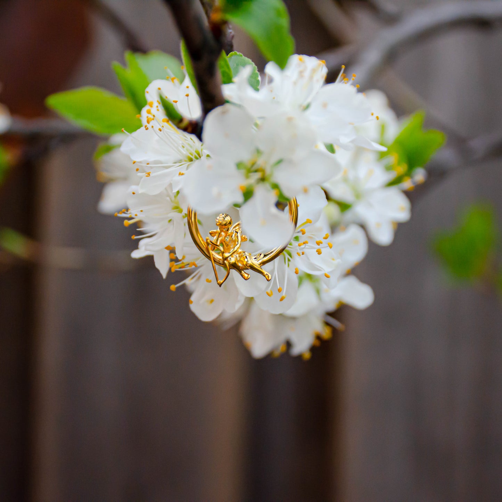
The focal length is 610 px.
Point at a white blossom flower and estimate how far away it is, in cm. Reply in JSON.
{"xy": [309, 99], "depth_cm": 9.5}
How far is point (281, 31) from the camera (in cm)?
9.0
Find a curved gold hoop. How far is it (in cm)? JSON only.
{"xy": [220, 257], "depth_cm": 9.9}
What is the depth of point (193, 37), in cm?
8.8
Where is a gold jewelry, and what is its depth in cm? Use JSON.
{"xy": [232, 243], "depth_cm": 10.0}
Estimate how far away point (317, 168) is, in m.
0.09
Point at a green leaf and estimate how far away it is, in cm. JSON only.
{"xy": [95, 110], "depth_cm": 11.9}
